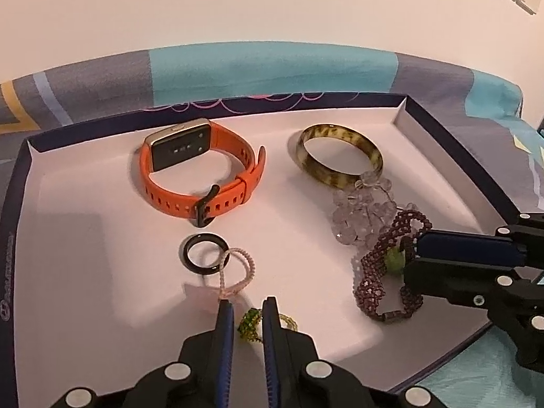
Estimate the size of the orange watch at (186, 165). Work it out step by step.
True size ≈ 6.7 cm
Edge pixels: (143, 143), (249, 198)
Size in the image = √((249 − 143)² + (198 − 143)²) = 119 px
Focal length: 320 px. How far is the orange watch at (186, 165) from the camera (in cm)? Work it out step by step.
Depth = focal length × true size ÷ size in the image = 320 × 6.7 ÷ 119 = 18.0 cm
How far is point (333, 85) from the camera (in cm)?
28.1
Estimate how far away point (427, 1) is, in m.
0.25
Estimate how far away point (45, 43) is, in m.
0.18
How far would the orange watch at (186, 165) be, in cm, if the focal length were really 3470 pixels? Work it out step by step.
Depth = focal length × true size ÷ size in the image = 3470 × 6.7 ÷ 119 = 195.4 cm
